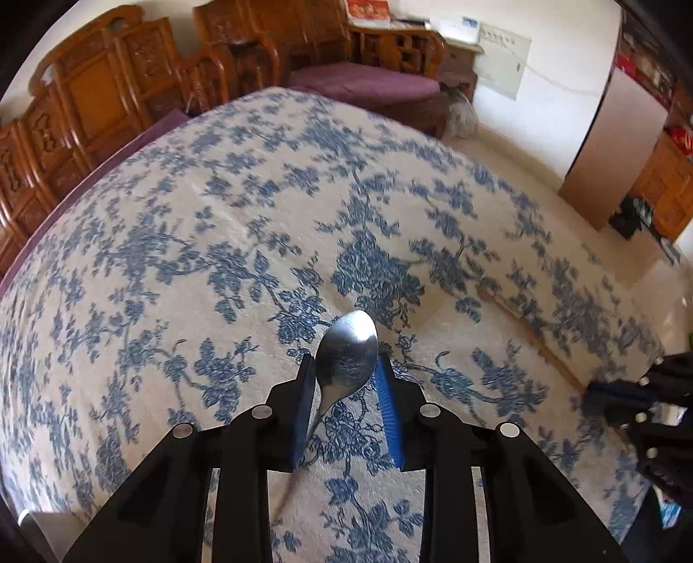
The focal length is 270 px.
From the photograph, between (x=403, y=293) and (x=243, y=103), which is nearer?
(x=403, y=293)

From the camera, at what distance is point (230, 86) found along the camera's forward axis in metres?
0.39

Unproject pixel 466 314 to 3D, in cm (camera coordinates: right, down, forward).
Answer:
(7.6, 1.2, 15.5)

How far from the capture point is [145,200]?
223 mm

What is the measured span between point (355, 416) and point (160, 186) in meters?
0.31

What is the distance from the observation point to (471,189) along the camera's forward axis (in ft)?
0.72

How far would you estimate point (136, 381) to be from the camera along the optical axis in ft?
0.42

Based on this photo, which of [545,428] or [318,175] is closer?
[545,428]

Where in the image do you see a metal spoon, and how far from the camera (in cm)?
(346, 351), 12.4 cm

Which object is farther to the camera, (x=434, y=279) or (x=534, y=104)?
(x=534, y=104)

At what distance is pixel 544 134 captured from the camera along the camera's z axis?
94.9cm

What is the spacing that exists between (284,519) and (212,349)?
0.11m

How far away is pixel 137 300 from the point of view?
0.16 metres

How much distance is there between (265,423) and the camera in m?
0.07

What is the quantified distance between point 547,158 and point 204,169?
5.352 feet

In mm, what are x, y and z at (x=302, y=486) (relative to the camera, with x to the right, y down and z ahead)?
(-22, 96, 107)

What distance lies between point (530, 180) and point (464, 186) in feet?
4.49

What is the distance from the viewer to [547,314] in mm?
154
